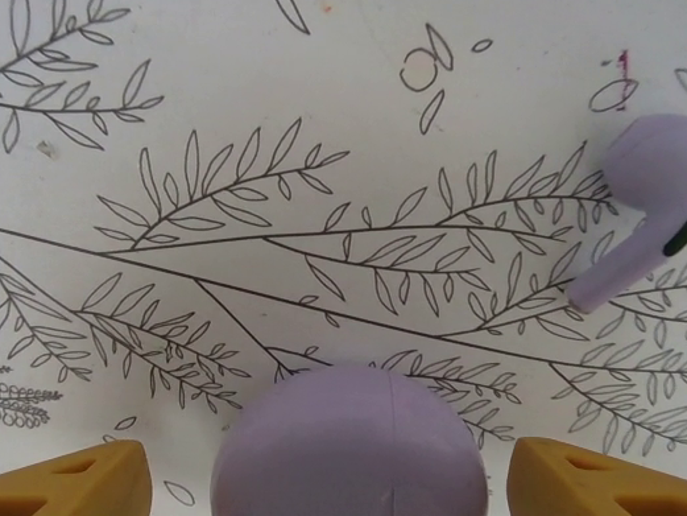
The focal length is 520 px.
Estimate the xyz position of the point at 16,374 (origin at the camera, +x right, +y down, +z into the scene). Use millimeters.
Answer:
(-64, 23, 97)

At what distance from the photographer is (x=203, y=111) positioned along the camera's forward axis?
83 millimetres

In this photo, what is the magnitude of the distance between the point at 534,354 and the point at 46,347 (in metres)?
0.092

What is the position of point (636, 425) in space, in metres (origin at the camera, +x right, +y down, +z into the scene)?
(0.058, 0.033, 0.102)

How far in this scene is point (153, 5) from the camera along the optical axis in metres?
0.078

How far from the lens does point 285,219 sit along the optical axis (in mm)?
88

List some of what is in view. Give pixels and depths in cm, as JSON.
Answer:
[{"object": "round purple charging case", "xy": [350, 479], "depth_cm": 6.9}, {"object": "purple earbud", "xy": [653, 206], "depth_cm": 7.8}]

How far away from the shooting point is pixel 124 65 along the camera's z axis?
0.080m

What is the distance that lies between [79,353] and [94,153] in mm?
38

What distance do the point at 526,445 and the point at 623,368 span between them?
2.6 cm

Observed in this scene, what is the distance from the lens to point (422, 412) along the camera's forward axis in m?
0.074

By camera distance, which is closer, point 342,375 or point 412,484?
point 412,484

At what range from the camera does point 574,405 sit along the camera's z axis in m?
0.101

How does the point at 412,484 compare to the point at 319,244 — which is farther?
the point at 319,244

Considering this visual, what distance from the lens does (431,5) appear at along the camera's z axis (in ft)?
0.257

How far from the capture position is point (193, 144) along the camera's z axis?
0.084 meters

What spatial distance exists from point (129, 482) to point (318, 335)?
40 millimetres
